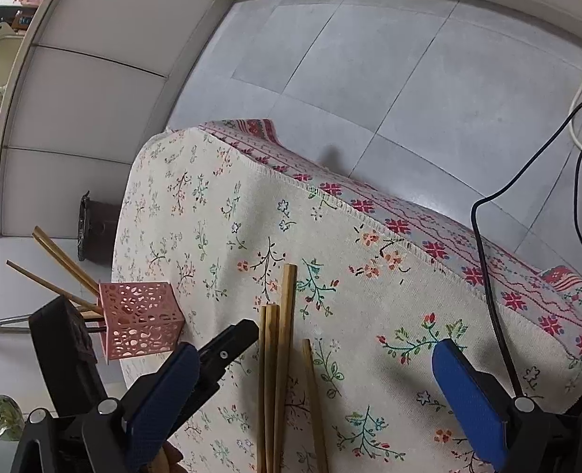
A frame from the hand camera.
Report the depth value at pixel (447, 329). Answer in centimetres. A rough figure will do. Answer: 13 cm
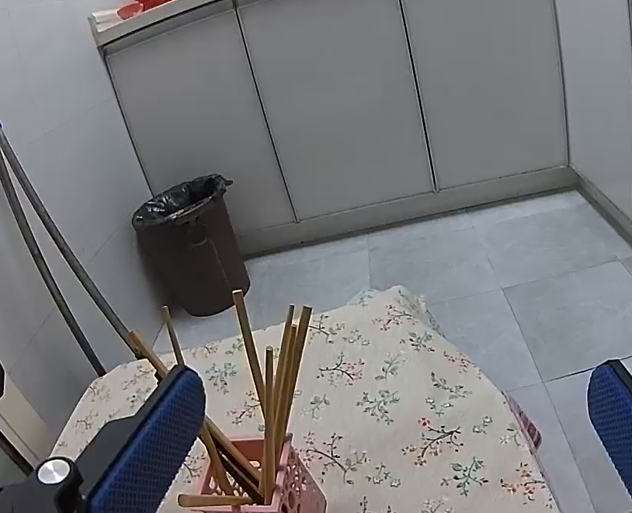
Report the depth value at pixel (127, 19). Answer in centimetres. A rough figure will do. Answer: 108 cm
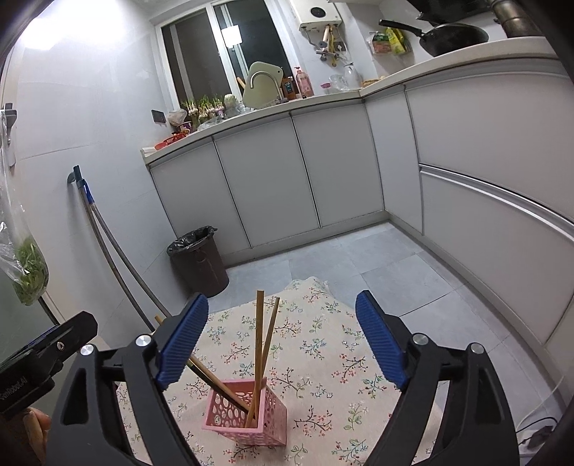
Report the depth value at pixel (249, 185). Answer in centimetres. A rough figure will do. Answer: 110 cm
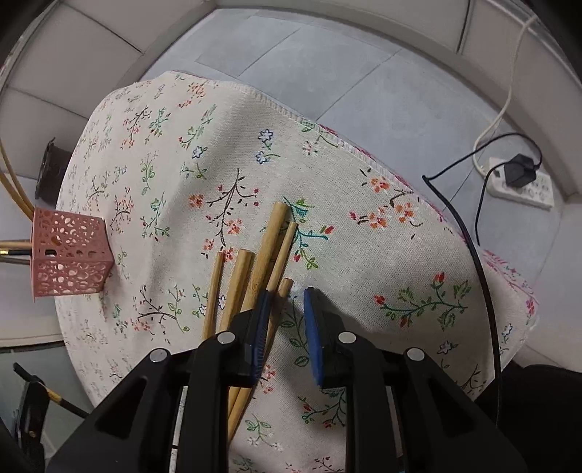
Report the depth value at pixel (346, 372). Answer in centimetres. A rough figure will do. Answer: 7 cm
